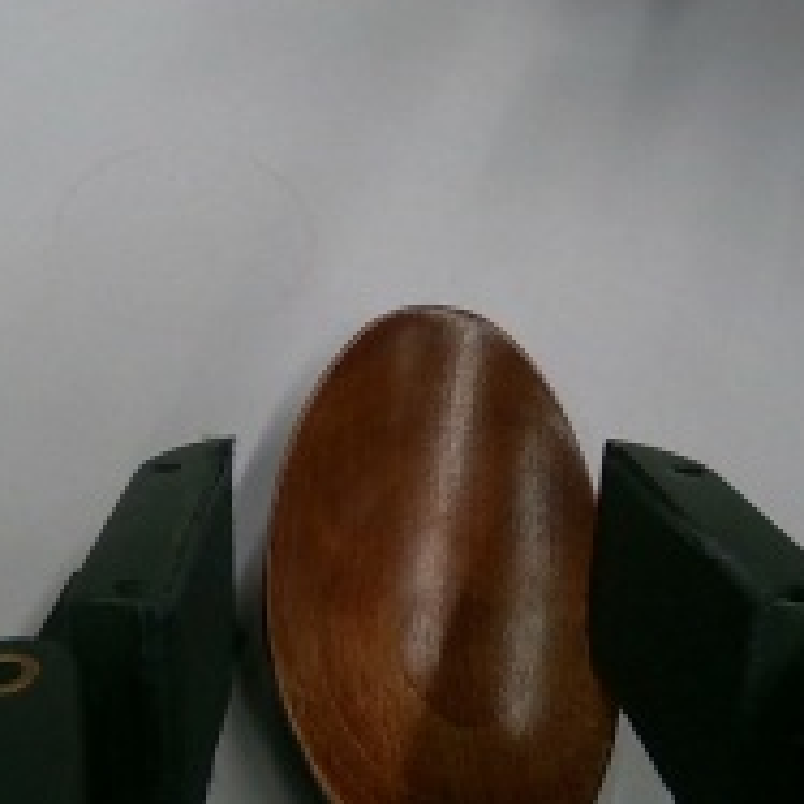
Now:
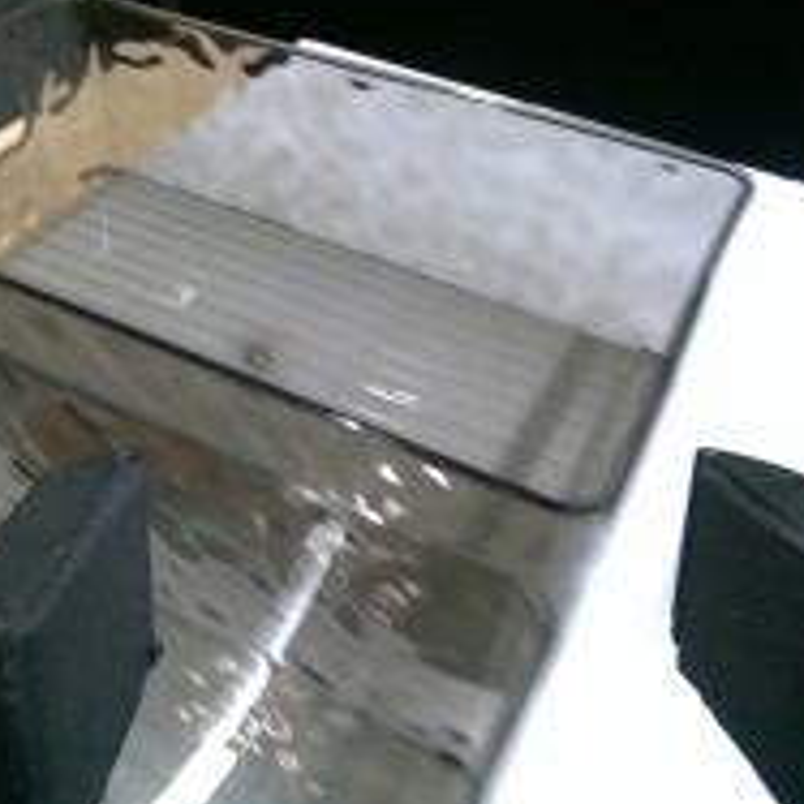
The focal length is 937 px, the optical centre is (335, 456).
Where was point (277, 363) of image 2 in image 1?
out of view
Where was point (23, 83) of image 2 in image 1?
out of view
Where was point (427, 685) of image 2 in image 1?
out of view
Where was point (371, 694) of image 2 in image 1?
out of view
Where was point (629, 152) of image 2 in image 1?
out of view
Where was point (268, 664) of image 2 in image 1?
out of view
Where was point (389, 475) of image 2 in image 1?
out of view
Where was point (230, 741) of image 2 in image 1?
out of view
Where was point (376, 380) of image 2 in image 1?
out of view
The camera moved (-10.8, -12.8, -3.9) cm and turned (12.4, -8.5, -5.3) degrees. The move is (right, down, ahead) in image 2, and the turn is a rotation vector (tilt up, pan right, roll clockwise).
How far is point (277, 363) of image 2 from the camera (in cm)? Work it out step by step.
Match in image 1: out of view, so can't triangulate
Estimated depth ~ 32.3 cm
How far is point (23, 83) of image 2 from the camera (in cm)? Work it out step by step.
Match in image 1: out of view, so can't triangulate
Estimated depth ~ 35.0 cm
